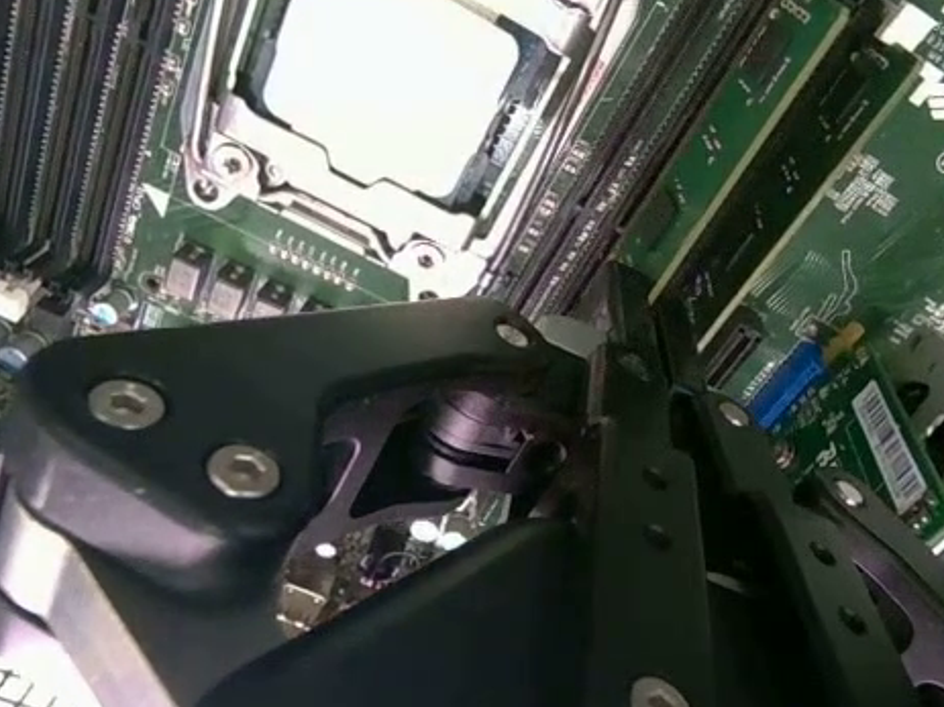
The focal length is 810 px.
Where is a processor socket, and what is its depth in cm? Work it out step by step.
Position in the image: (402, 43)
Edge pixels: (231, 16), (584, 109)
Apparent size = √((584 - 231)² + (109 - 16)²) = 365 px
Actual size ≈ 7.2 cm
Distance from the camera = focal length × actual size / apparent size = 810 × 7.2 / 365 = 16.0 cm
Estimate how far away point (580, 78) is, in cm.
16.3
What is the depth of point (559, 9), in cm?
15.4
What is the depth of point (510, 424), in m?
0.113
